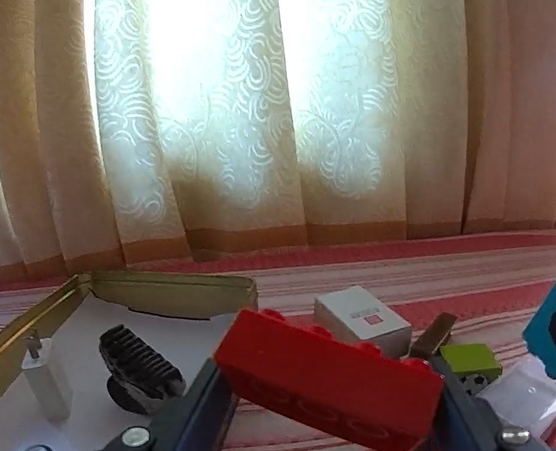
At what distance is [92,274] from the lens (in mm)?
343

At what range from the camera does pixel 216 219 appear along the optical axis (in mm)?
492

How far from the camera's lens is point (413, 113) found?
495 millimetres

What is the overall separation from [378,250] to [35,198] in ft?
1.588

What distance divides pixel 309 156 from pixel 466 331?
0.303 m

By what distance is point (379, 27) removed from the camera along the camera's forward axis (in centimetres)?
41.6

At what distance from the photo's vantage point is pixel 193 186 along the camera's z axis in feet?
1.603

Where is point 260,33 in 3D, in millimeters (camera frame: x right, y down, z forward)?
(-27, -231, 397)

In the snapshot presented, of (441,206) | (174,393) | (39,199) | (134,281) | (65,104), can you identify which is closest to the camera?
(174,393)

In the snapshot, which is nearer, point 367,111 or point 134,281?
point 134,281

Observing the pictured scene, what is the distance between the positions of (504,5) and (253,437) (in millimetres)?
635

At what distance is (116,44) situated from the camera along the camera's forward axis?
36.7 cm

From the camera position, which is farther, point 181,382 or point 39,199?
point 39,199

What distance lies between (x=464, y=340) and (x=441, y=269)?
16.3cm

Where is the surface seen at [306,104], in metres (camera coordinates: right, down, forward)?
(0.034, -0.161, 0.466)

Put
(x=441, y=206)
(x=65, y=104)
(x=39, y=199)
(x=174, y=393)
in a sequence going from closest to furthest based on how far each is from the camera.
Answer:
(x=174, y=393)
(x=65, y=104)
(x=39, y=199)
(x=441, y=206)

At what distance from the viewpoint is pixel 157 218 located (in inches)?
17.95

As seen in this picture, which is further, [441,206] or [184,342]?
[441,206]

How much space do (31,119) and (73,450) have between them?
40.1cm

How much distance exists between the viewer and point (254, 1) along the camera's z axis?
38.2 centimetres

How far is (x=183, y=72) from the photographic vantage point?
441 mm

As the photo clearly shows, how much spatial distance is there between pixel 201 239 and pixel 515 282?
1.368 ft

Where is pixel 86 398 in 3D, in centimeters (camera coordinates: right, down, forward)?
(-14.6, 12.1, 22.3)
